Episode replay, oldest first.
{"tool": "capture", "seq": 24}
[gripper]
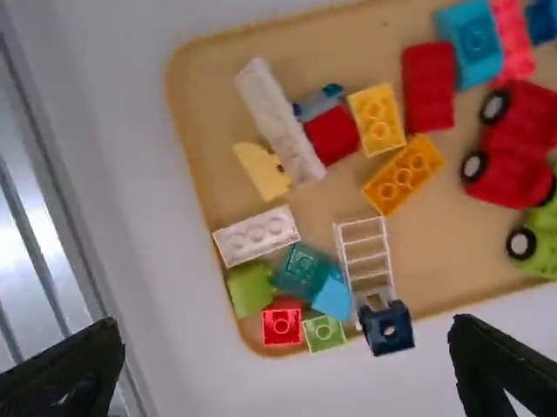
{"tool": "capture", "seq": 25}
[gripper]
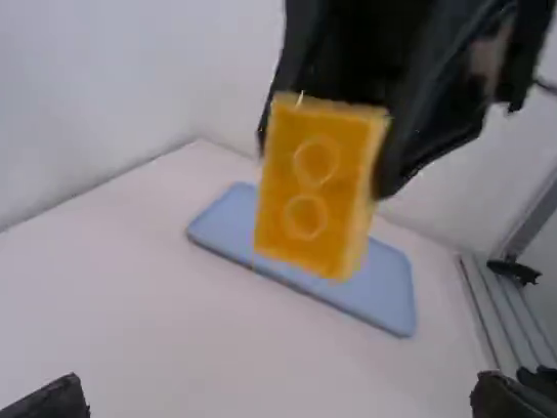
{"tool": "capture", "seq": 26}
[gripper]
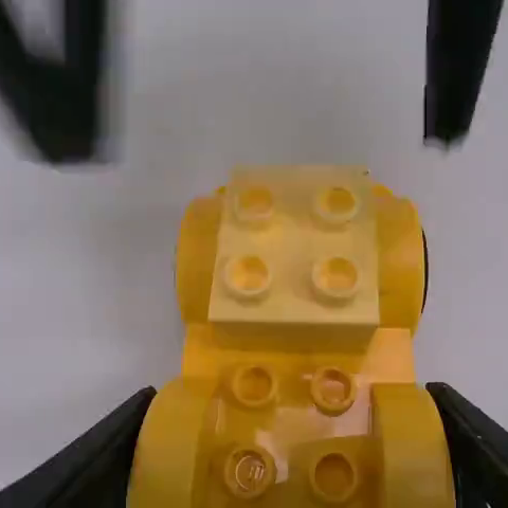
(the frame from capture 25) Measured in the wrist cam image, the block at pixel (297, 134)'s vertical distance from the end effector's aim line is 2 inches up.
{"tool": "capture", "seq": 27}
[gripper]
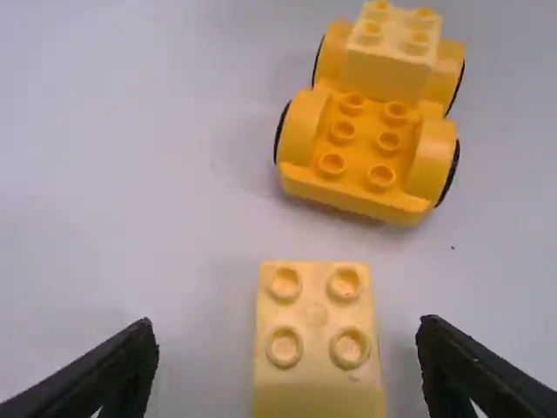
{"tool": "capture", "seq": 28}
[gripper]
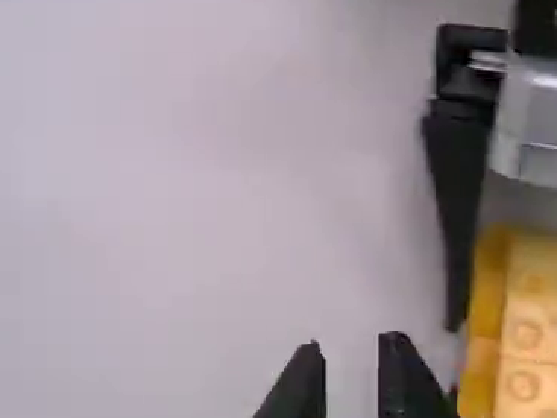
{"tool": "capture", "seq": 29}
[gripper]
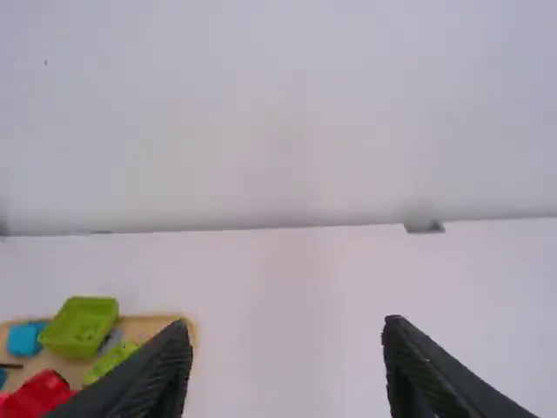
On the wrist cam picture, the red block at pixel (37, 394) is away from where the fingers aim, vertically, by 9 inches down.
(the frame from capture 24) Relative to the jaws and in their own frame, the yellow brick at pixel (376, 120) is 3 inches right, 1 inch up and 7 inches forward.
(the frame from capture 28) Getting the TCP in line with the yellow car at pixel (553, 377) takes 2 inches right and 3 inches down.
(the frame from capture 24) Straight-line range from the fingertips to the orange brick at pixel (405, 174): 8 inches.
